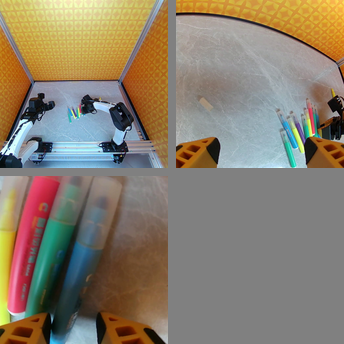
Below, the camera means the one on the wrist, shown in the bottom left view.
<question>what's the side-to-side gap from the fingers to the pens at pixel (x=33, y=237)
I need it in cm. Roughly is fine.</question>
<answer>Left: 2 centimetres.</answer>
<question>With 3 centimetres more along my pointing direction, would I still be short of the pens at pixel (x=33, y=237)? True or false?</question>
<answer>False.</answer>
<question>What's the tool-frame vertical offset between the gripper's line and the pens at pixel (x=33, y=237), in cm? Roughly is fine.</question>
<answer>Up: 5 centimetres.</answer>
